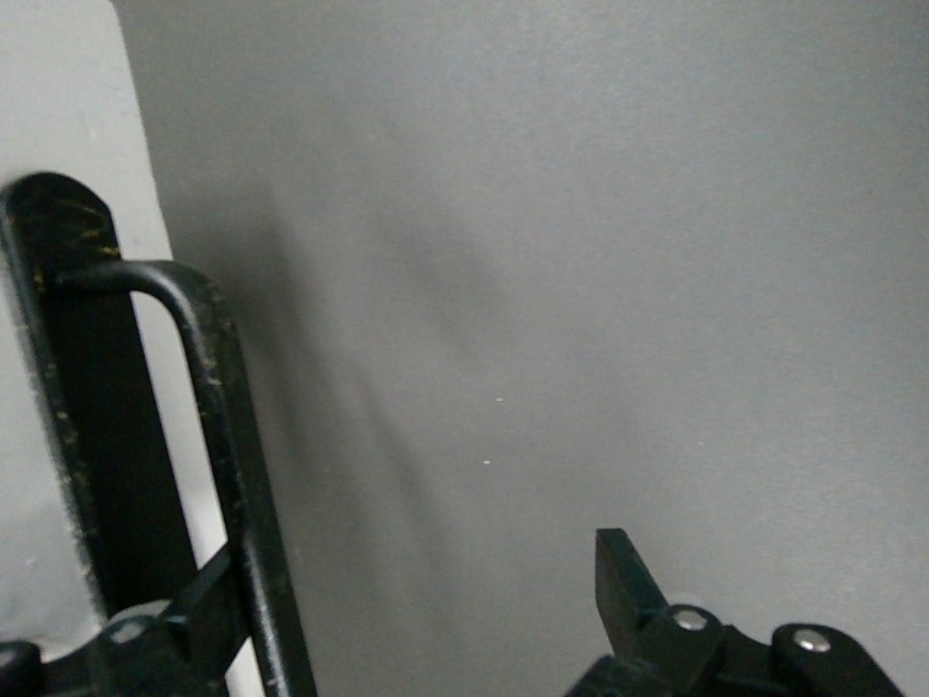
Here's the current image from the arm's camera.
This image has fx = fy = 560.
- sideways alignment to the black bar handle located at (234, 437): 4.4 cm left
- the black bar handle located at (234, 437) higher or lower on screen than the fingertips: higher
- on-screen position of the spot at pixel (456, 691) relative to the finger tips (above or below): below
